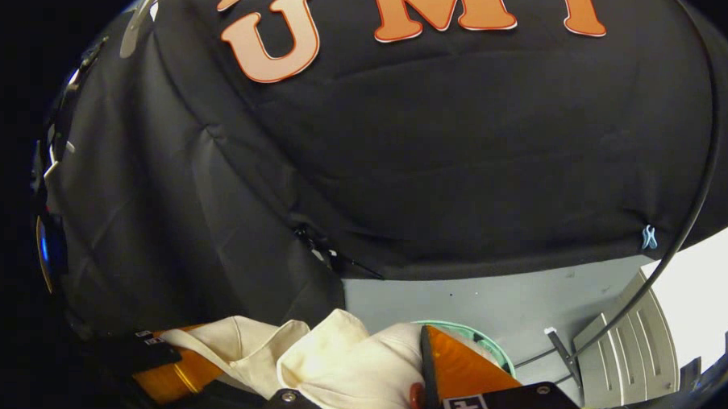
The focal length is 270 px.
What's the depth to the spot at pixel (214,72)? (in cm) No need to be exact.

That's 70 centimetres.

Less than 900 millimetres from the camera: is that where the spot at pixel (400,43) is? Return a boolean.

true

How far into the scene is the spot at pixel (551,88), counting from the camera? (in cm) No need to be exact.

Roughly 52 centimetres.

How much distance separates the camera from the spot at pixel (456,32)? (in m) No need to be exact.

I'd say 0.49 metres.

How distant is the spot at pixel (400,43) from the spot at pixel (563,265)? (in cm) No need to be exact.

Somewhere around 129 centimetres.

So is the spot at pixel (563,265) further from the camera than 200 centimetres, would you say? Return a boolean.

false

